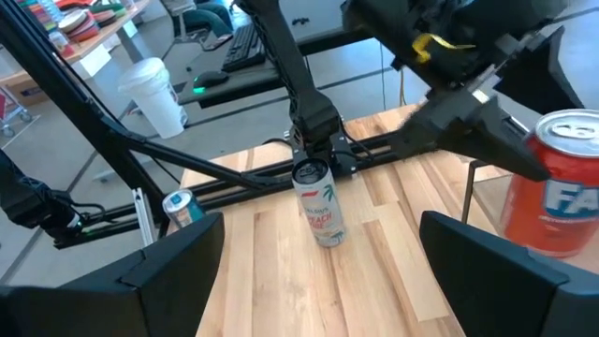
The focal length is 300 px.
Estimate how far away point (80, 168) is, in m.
2.721
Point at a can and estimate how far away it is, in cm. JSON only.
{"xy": [549, 213], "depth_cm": 23.6}
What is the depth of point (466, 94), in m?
0.205
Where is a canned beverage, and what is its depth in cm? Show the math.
Pixel: (311, 173)
Opposite edges: (305, 207), (336, 197)
Size in pixels = sqrt((336 - 305)^2 + (207 - 197)^2) = 33 px
Physical size: about 4.8 cm
Distance from the camera = focal length * physical size / size in pixels = 300 * 4.8 / 33 = 43.6 cm
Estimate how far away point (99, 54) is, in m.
3.924
